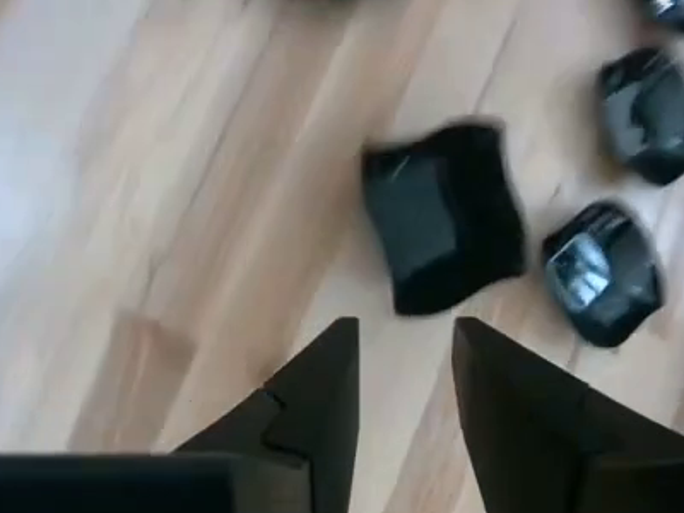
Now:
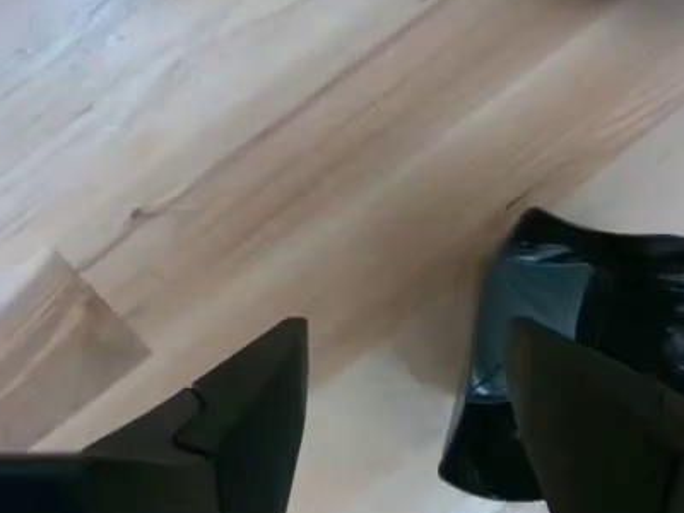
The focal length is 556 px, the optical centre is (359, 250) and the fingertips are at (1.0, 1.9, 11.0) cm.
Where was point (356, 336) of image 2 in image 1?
[313, 269]
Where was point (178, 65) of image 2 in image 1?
[133, 171]
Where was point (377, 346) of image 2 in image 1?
[328, 271]
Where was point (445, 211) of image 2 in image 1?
[326, 170]
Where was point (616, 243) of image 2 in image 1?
[430, 142]
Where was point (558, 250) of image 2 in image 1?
[404, 160]
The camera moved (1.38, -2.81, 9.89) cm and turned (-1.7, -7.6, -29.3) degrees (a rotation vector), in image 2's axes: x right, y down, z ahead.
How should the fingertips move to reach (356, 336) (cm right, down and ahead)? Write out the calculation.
Match in image 1: (313, 269)
Lens distortion: small
Without the rotation = (313, 269) rotated by (1.7, 7.6, 29.3) degrees = (384, 247)
Parallax in y = 247 - 336 = -89 px
Pixels from centre = 247 - 250 = -3 px
Depth = (focal length × move down - pixels from centre × move ahead) / parallax = (556 × (-2.81) - (-3) × 9.89) / (-89) = (-1562.36 - (-29.67)) / (-89) = -1532.69 / (-89) = 17.2 cm
Right of the camera = (x - centre x) × depth / focal length = (356 - 359) × 17.2 / 556 = -0.1 cm
Down from the camera = (y - centre y) × depth / focal length = (336 - 250) × 17.2 / 556 = 2.7 cm
Offset = (right, down, depth) - fingertips = (-0.1, 2.7, 17.2) - (1.0, 1.9, 11.0) = (-1.1, 0.8, 6.2) cm
Between the fingers? no
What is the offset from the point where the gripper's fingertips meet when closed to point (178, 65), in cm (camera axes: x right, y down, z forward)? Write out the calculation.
Match in image 1: (133, 171)
Lens distortion: small
Without the rotation = (133, 171) rotated by (1.7, 7.6, 29.3) degrees = (279, 78)
Parallax in x = 279 - 178 = 101 px
Pixels from centre = 279 - 359 = -80 px
Depth = (focal length × move right - pixels from centre × move ahead) / parallax = (556 × 1.38 - (-80) × 9.89) / 101 = (767.28 - (-791.2)) / 101 = 1558.48 / 101 = 15.4 cm
Right of the camera = (x - centre x) × depth / focal length = (178 - 359) × 15.4 / 556 = -5.0 cm
Down from the camera = (y - centre y) × depth / focal length = (65 - 250) × 15.4 / 556 = -5.1 cm
Offset = (right, down, depth) - fingertips = (-5.0, -5.1, 15.4) - (1.0, 1.9, 11.0) = (-6.0, -7.0, 4.4) cm
Between the fingers? no
